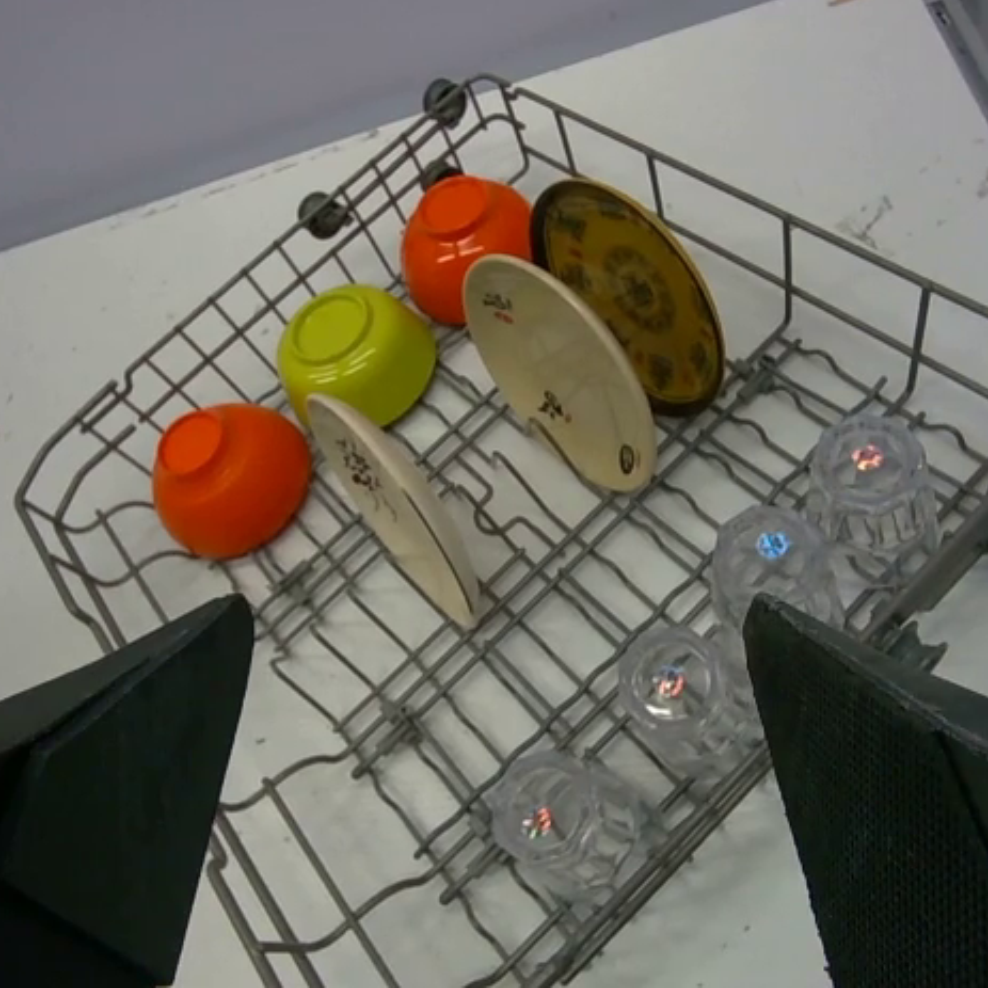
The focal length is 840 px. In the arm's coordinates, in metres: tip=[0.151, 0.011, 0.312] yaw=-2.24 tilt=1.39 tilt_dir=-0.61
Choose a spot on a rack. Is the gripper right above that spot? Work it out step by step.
Rack: at (357, 869)
Where the gripper would land: (696, 816)
Offset right in the image ≈ -0.179 m
Offset up in the image ≈ -0.019 m
Image right, in the arm's axes = (cos(yaw), sin(yaw)) = (cos(-2.24), sin(-2.24)) = (-0.620, -0.784)
Image up, in the arm's axes = (-sin(yaw), cos(yaw)) = (0.784, -0.620)
Move = offset right · image right + offset up · image up = -0.179 · (-0.620, -0.784) + (-0.019) · (0.784, -0.620) = (0.096, 0.152) m
Goal = tip + move = (0.151, 0.011) + (0.096, 0.152) = (0.247, 0.163) m
Length of the move = √(0.096² + 0.152²) = 0.180 m
Lined up (within 0.02 m)? 0.180 ≥ 0.02, so no
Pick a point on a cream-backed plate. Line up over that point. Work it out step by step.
Cream-backed plate: at (560, 370)
Where the gripper would land: (696, 816)
Offset right in the image ≈ -0.045 m
Offset up in the image ≈ 0.240 m
Image right, in the arm's axes = (cos(yaw), sin(yaw)) = (cos(-2.24), sin(-2.24)) = (-0.620, -0.784)
Image up, in the arm's axes = (-sin(yaw), cos(yaw)) = (0.784, -0.620)
Move = offset right · image right + offset up · image up = -0.045 · (-0.620, -0.784) + 0.240 · (0.784, -0.620) = (0.216, -0.114) m
Goal = tip + move = (0.151, 0.011) + (0.216, -0.114) = (0.367, -0.103) m
Length of the move = √(0.216² + (-0.114)²) = 0.244 m
Lined up to begin with (within 0.02 m)? 0.244 ≥ 0.02, so no
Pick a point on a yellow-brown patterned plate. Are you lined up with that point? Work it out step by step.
Yellow-brown patterned plate: at (594, 235)
Where the gripper would land: (696, 816)
Offset right in the image ≈ -0.012 m
Offset up in the image ≈ 0.294 m
Image right, in the arm's axes = (cos(yaw), sin(yaw)) = (cos(-2.24), sin(-2.24)) = (-0.620, -0.784)
Image up, in the arm's axes = (-sin(yaw), cos(yaw)) = (0.784, -0.620)
Move = offset right · image right + offset up · image up = -0.012 · (-0.620, -0.784) + 0.294 · (0.784, -0.620) = (0.238, -0.173) m
Goal = tip + move = (0.151, 0.011) + (0.238, -0.173) = (0.389, -0.162) m
Length of the move = √(0.238² + (-0.173)²) = 0.294 m
Lined up (within 0.02 m)? 0.294 ≥ 0.02, so no
